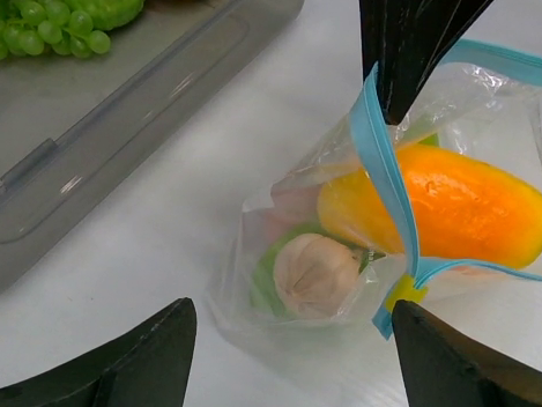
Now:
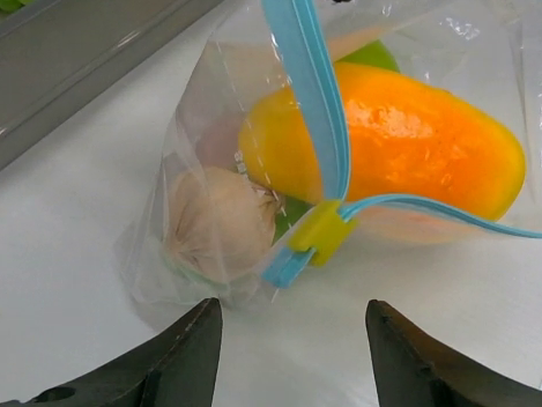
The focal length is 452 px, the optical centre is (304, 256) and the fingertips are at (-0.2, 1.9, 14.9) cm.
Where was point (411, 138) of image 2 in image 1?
[457, 203]
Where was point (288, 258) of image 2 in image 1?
[385, 315]
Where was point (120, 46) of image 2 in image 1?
[176, 93]
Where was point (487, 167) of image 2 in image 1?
[519, 224]
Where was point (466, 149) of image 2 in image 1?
[501, 211]
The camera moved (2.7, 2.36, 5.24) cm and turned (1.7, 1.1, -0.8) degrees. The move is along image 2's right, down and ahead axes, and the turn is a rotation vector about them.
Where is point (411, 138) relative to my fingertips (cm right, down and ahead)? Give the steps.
In image 1: (457, 203)
Lens distortion: small
Corrected for the turn = (457, 203) rotated by (-1.7, -1.1, 0.8) degrees = (448, 219)
Shift in y = 219 - 138 = 81 px
Pixels from centre = 219 - 256 = -37 px
Depth = (focal length × move down - pixels from centre × move ahead) / shift = (452 × 2.36 - (-37) × 5.24) / 81 = (1066.72 - (-193.88)) / 81 = 1260.6 / 81 = 15.6 cm
Right of the camera = (x - centre x) × depth / focal length = (411 - 304) × 15.6 / 452 = 3.7 cm
Down from the camera = (y - centre y) × depth / focal length = (138 - 256) × 15.6 / 452 = -4.1 cm
Offset = (right, down, depth) - fingertips = (3.7, -4.1, 15.6) - (-0.2, 1.9, 14.9) = (3.9, -6.0, 0.7) cm
Is that point where the fingertips would close? no
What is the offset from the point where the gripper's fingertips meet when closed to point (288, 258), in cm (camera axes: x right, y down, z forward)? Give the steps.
In image 1: (385, 315)
Lens distortion: small
Corrected for the turn = (385, 315) rotated by (-1.7, -1.1, 0.8) degrees = (375, 330)
Shift in x = 375 - 288 = 87 px
Pixels from centre = 375 - 304 = 71 px
Depth = (focal length × move right - pixels from centre × move ahead) / shift = (452 × 2.7 - 71 × 5.24) / 87 = (1220.4 - 372.04) / 87 = 848.36 / 87 = 9.8 cm
Right of the camera = (x - centre x) × depth / focal length = (288 - 304) × 9.8 / 452 = -0.3 cm
Down from the camera = (y - centre y) × depth / focal length = (258 - 256) × 9.8 / 452 = 0.0 cm
Offset = (right, down, depth) - fingertips = (-0.3, 0.0, 9.8) - (-0.2, 1.9, 14.9) = (-0.1, -1.9, -5.1) cm
Is that point where the fingertips would close? no
